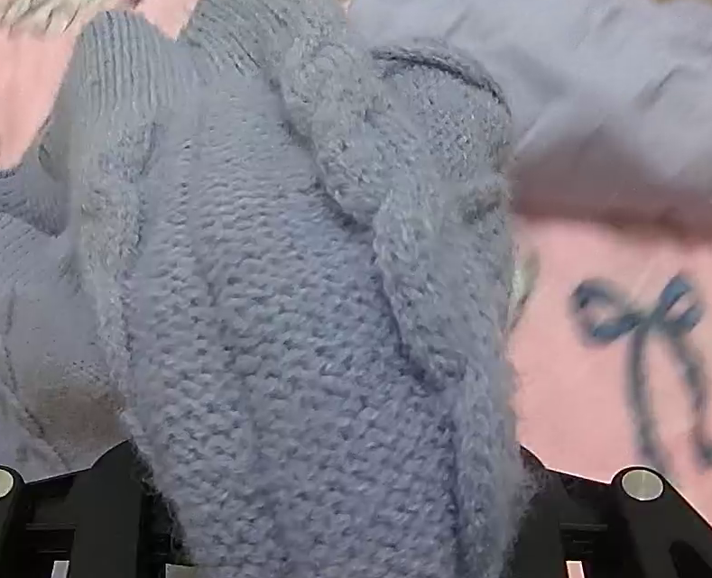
What depth would a depth sensor at the camera report for pixel (387,186)? (in millimeters) The camera is 77 mm from pixel (387,186).
Depth of pixel (69,437) from the viewer? (in millimeters) Close to 118 mm.
Depth to pixel (133,206), please. (in millimeters) 82 mm.
Depth of pixel (65,399) from the viewer? (in millimeters) About 117 mm from the camera.
